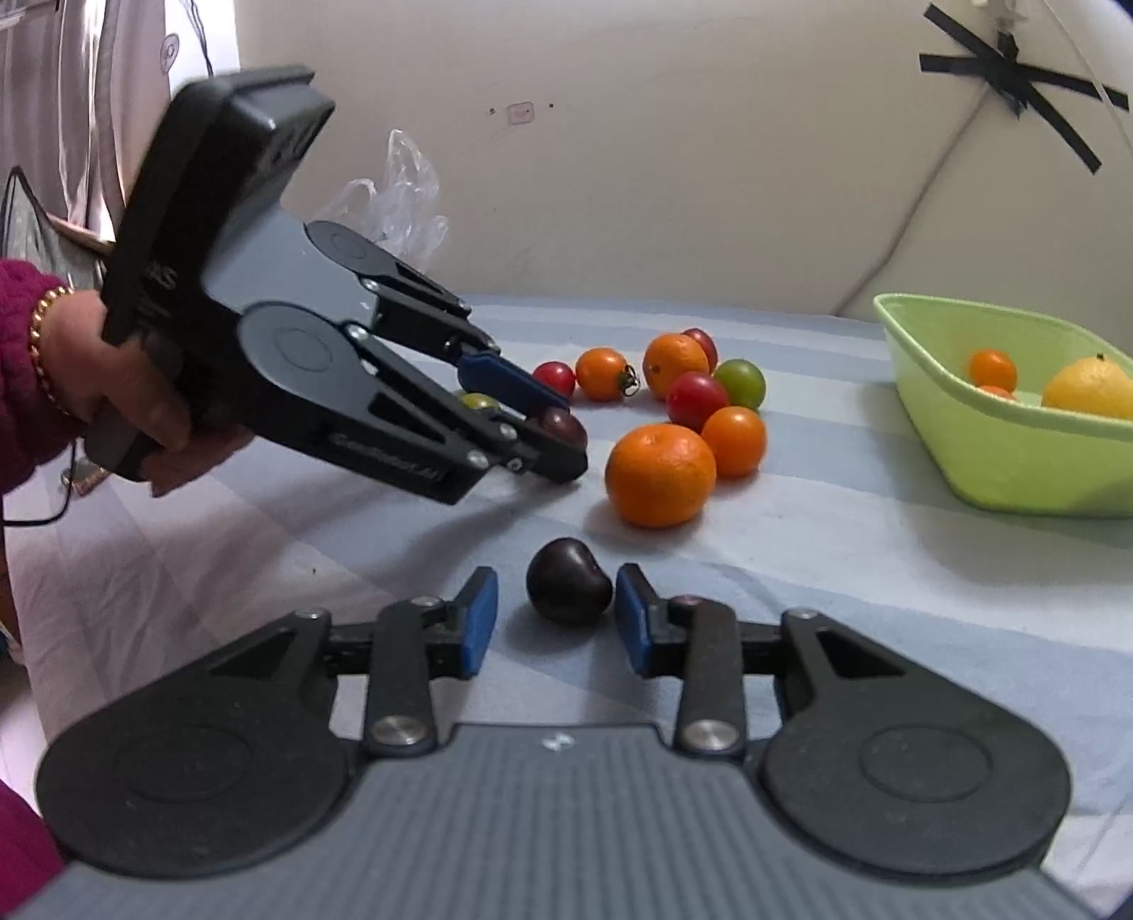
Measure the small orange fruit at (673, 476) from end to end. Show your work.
True span ≈ 3.9 cm
Endpoints: (605, 476), (715, 476)
Span in the image = 715 - 605 = 110 px
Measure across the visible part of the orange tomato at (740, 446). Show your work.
True span ≈ 2.8 cm
Endpoints: (724, 408), (751, 472)
Span in the image = sqrt((751 - 724)^2 + (472 - 408)^2) = 69 px
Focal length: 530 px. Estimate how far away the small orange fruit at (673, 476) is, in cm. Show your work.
Depth = focal length * true span / span in the image = 530 * 3.9 / 110 = 18.8 cm
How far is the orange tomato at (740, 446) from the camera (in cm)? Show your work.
Depth = focal length * true span / span in the image = 530 * 2.8 / 69 = 21.5 cm
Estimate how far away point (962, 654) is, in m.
0.115
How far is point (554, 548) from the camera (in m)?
0.143
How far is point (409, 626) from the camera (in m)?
0.087
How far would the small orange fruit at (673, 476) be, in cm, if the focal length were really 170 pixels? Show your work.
Depth = focal length * true span / span in the image = 170 * 3.9 / 110 = 6.0 cm
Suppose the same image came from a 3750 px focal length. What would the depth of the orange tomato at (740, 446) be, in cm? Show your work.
Depth = focal length * true span / span in the image = 3750 * 2.8 / 69 = 152.2 cm
